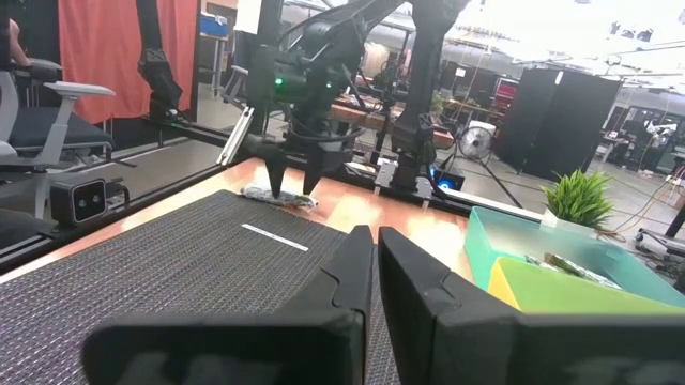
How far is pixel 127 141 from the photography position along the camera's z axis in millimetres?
2606

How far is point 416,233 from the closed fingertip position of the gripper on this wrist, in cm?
50.4

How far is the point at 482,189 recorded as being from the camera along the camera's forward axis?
3.646m

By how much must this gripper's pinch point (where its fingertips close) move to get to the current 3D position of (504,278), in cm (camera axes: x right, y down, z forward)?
(17.0, 7.9, 27.9)

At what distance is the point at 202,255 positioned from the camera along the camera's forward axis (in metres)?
0.399

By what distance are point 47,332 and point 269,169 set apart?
341 millimetres

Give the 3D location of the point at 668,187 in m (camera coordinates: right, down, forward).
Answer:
(3.960, -0.048, 4.203)

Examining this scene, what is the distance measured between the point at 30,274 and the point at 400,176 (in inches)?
23.81

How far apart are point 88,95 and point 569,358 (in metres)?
1.823

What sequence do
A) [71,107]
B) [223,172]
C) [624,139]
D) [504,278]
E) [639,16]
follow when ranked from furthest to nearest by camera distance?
1. [624,139]
2. [639,16]
3. [71,107]
4. [223,172]
5. [504,278]

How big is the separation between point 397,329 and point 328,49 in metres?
0.467

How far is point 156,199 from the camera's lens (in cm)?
50.0

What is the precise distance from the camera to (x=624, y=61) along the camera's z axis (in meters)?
4.086

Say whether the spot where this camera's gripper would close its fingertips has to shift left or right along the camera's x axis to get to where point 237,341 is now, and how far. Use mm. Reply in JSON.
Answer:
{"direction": "left", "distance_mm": 21}

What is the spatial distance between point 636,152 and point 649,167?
233 millimetres

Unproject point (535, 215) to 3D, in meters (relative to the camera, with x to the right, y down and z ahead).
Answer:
(0.426, 0.053, 0.768)

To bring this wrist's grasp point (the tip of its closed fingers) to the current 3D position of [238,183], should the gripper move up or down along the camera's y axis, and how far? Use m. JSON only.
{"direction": "up", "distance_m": 0.033}

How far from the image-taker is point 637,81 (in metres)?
4.109

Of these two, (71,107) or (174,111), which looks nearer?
(174,111)

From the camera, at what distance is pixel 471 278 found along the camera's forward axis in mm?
491

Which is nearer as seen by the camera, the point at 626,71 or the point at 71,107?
the point at 71,107

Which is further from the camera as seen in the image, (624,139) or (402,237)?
(624,139)

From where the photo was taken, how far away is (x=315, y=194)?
26.09 inches

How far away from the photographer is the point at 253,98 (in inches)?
29.09

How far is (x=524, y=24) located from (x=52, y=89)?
15.598ft

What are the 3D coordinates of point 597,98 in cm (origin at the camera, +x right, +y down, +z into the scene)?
(315.0, -115.1, 427.0)

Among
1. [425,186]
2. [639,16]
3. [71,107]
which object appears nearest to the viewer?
[425,186]
